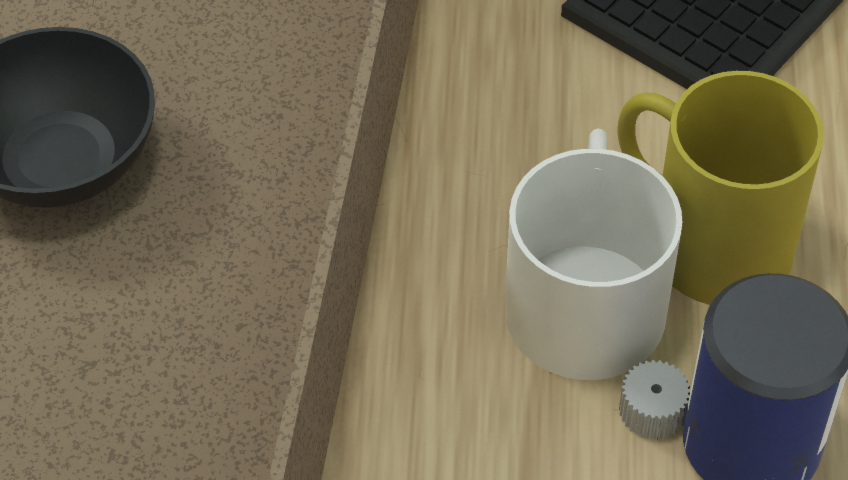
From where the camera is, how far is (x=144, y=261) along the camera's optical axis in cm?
113.0

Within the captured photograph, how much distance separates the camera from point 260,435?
106.2 centimetres

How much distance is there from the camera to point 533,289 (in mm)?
1039

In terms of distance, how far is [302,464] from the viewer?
3.188 ft

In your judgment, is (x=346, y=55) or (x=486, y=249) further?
(x=346, y=55)

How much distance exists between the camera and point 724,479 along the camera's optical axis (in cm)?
102.8

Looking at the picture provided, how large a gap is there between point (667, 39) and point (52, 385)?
1.388 ft

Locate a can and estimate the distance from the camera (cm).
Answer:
(766, 380), 95.5 cm

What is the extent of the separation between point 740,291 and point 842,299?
15.2 centimetres

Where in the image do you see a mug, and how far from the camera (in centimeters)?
(737, 148), 112.1 centimeters

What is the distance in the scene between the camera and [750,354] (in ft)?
3.163

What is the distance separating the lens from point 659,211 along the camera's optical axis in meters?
1.069

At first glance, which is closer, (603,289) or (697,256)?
(603,289)

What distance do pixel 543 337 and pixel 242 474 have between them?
17.6cm

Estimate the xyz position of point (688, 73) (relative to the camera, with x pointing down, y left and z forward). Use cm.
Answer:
(-10.0, -15.9, 119.6)

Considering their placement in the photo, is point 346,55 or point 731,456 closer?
point 731,456

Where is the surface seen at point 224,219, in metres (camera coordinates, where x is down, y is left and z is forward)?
(-0.012, 0.115, 1.147)

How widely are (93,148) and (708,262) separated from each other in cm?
36.8

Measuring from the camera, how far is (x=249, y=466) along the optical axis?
1.051 meters
